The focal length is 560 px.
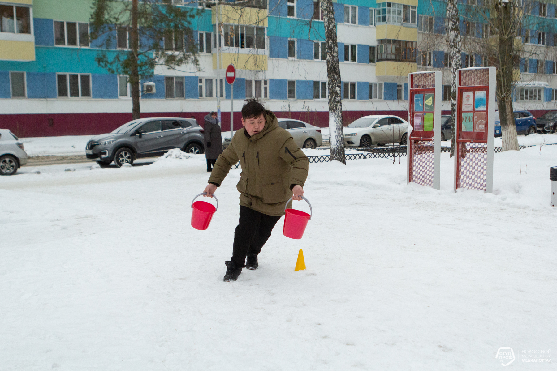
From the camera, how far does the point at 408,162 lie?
435 inches

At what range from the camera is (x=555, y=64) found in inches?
2014

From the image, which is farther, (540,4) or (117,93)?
(117,93)

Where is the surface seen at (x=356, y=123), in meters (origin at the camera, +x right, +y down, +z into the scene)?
(3.59, -2.89, 25.70)

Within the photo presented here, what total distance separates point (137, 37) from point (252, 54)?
40.0 feet

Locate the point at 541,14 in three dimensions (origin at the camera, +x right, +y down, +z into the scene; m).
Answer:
(15.68, -10.18, 33.12)

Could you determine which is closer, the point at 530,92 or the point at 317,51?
the point at 317,51

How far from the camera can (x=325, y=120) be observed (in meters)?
38.0

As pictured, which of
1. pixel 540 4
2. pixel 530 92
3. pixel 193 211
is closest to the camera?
pixel 193 211

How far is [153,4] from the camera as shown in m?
25.0

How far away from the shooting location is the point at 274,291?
15.7 feet

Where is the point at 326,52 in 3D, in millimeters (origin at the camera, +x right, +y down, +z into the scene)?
(1247, -3475, 14492)

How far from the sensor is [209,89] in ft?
113

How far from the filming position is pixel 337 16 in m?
38.6

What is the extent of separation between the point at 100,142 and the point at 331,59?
7.50m

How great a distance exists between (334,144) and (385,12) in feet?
93.0

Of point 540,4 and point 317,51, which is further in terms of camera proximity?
point 317,51

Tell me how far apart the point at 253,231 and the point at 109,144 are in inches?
507

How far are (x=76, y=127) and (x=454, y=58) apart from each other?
2155 cm

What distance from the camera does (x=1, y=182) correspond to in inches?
520

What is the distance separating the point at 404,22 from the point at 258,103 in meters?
37.8

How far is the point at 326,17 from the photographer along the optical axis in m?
14.2

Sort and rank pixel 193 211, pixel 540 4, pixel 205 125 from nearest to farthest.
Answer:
1. pixel 193 211
2. pixel 205 125
3. pixel 540 4
